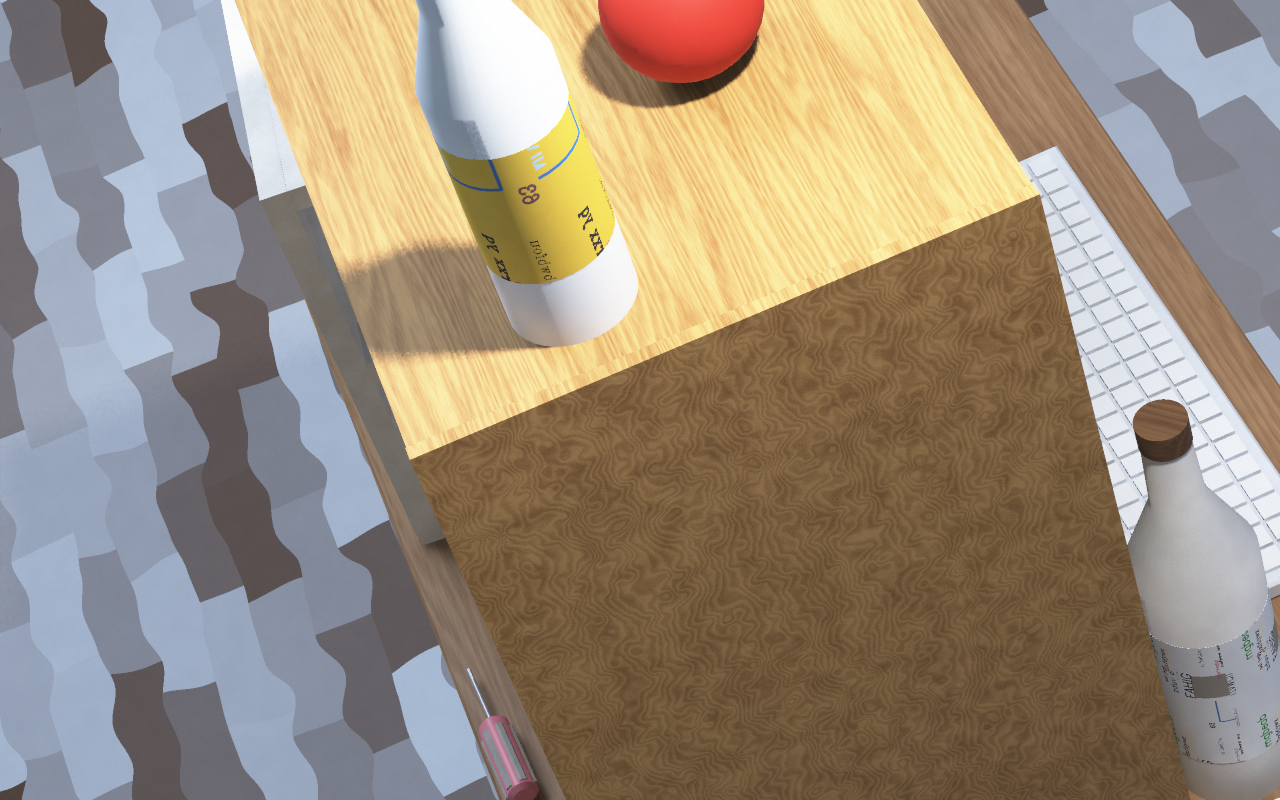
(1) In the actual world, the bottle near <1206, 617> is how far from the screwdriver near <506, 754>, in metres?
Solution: roughly 0.49 meters
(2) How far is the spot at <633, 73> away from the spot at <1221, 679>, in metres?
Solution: roughly 0.57 meters
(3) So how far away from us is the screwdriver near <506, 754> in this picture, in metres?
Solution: roughly 2.25 meters
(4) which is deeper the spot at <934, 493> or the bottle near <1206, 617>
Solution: the bottle near <1206, 617>
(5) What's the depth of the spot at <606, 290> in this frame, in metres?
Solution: roughly 1.55 meters
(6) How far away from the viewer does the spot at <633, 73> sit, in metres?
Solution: roughly 1.67 meters
